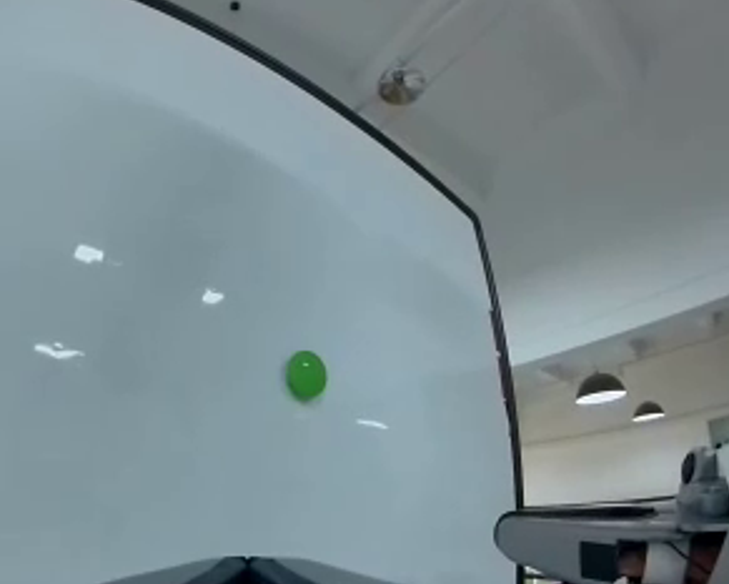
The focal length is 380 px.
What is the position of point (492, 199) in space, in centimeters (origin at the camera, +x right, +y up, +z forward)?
(103.5, 75.4, 316.5)

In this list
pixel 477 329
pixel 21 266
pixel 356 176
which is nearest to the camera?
pixel 21 266

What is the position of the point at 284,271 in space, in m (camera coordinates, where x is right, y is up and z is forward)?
(-0.053, 0.014, 0.252)

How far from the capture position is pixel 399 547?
0.784ft

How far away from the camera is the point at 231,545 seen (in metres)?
0.152

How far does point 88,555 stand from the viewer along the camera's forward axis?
0.102 meters

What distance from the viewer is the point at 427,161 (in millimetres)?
2819

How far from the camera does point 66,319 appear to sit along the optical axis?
0.136 meters

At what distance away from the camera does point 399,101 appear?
63.56 inches

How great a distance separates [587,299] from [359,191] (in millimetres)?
2569

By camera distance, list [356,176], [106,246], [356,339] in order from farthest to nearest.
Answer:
[356,176] → [356,339] → [106,246]

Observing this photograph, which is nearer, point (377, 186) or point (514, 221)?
point (377, 186)

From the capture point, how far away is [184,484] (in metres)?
0.147

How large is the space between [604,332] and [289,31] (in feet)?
8.319

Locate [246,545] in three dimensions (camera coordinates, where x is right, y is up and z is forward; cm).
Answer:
(-5.5, -12.9, 15.8)

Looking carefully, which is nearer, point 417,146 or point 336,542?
point 336,542

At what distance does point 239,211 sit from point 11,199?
0.138 metres

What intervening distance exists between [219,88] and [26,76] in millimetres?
147

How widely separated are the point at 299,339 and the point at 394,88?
159.6 centimetres

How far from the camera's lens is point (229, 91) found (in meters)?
0.289

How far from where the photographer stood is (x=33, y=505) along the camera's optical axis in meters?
0.095

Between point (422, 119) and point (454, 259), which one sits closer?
point (454, 259)

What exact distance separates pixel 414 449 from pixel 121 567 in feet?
0.751
